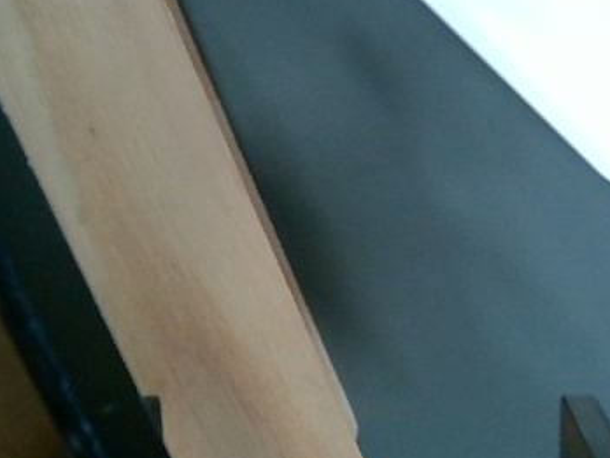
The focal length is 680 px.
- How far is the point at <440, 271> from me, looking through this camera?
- Roughly 15.2 in from the viewpoint.
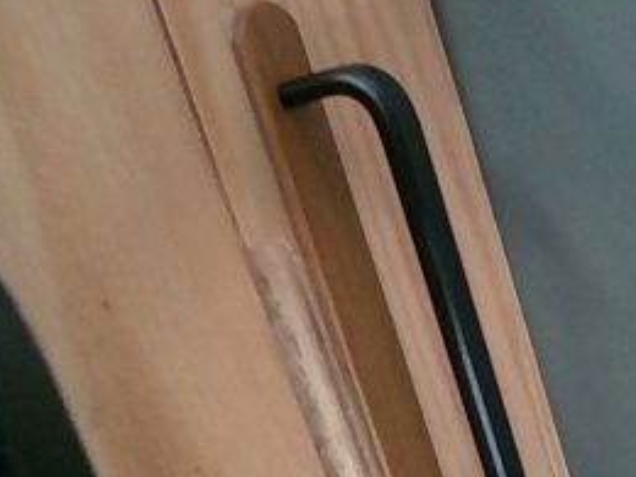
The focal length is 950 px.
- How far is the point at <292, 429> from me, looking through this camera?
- Roughly 9.1 in from the viewpoint.
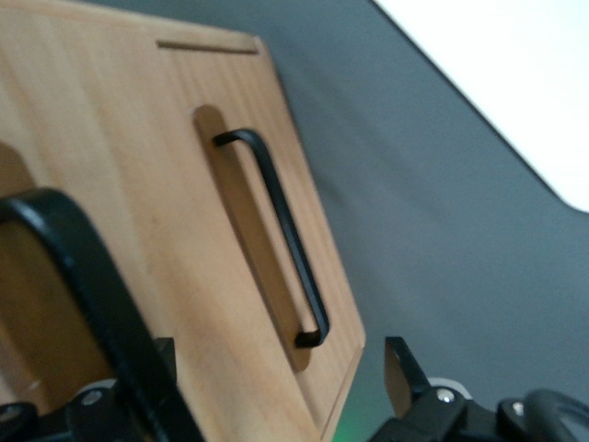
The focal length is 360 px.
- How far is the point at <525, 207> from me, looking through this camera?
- Roughly 11.6 in from the viewpoint.
